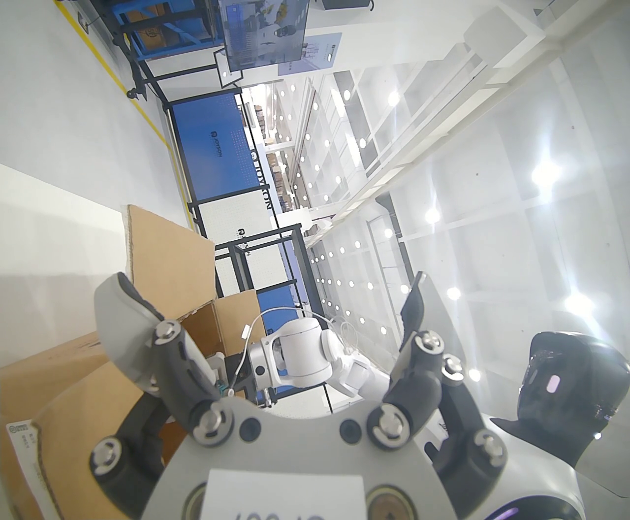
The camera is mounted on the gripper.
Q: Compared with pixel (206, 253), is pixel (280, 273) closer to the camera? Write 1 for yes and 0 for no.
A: 0
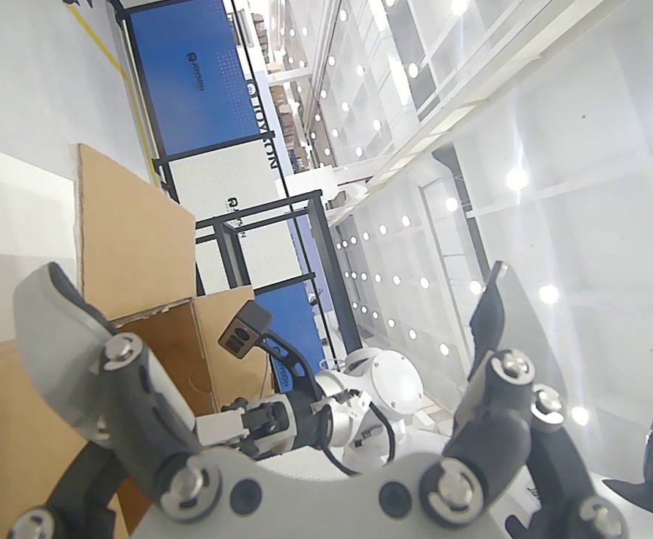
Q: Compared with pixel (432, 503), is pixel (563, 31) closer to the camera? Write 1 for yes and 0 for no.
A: 0
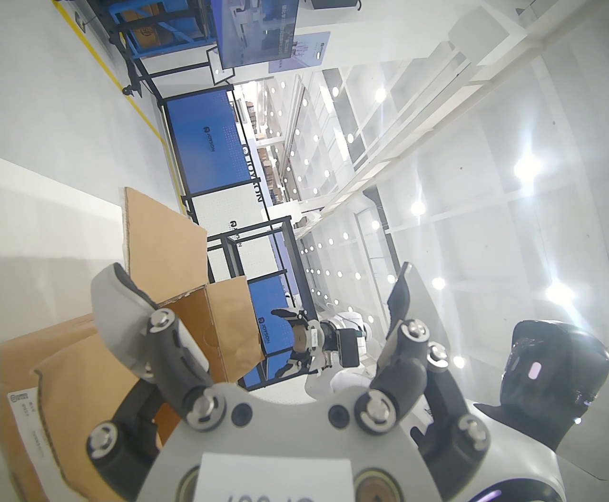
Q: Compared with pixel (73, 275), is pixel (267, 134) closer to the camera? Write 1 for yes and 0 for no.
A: 0
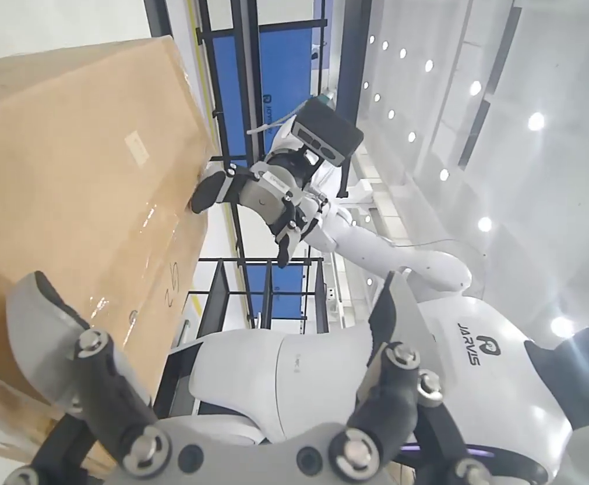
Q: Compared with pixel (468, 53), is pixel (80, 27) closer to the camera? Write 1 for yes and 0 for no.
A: 1
